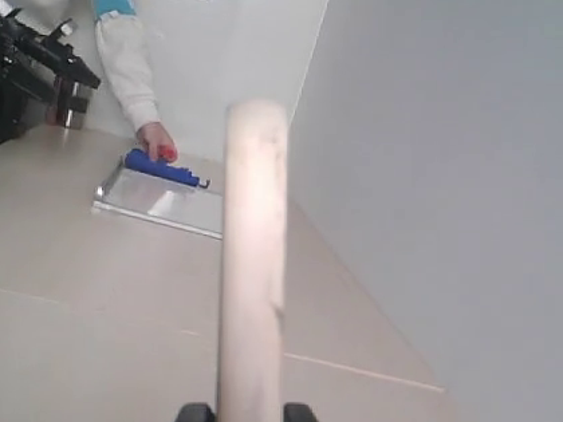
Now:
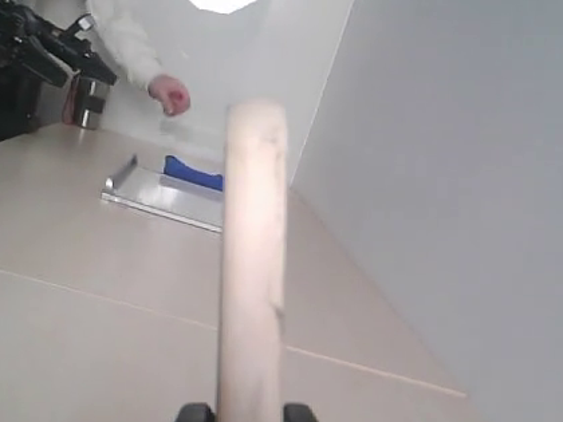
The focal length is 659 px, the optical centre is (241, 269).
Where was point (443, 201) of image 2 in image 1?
[420, 203]
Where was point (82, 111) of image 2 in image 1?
[65, 111]
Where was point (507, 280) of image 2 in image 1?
[480, 283]
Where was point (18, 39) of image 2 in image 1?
[7, 59]
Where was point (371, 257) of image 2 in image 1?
[355, 254]
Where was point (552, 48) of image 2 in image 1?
[518, 62]
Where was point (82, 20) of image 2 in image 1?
[64, 26]
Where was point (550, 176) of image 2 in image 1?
[516, 186]
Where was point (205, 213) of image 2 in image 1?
[193, 216]
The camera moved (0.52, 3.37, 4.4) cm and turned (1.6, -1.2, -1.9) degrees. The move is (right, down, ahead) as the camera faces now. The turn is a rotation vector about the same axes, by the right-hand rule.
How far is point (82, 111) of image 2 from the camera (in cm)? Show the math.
Same point in image 1: (65, 111)
Lens distortion: small
Without the rotation = (65, 111) rotated by (-1.6, 1.2, 1.9) degrees = (86, 126)
Disparity in y = 126 - 111 = 15 px
Pixels from centre = 126 - 269 = -143 px
Depth = (focal length * move down - pixels from centre * move ahead) / disparity = (659 * 3.37 - (-143) * 4.4) / 15 = (2220.83 - (-629.2)) / 15 = 2850.03 / 15 = 190.0 cm
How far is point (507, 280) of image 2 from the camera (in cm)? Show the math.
Same point in image 1: (480, 283)
Lens distortion: small
Without the rotation = (480, 283) rotated by (-1.6, 1.2, 1.9) degrees = (495, 310)
Disparity in y = 310 - 280 = 30 px
Pixels from centre = 310 - 269 = 41 px
Depth = (focal length * move down - pixels from centre * move ahead) / disparity = (659 * 3.37 - 41 * 4.4) / 30 = (2220.83 - 180.4) / 30 = 2040.43 / 30 = 68.0 cm
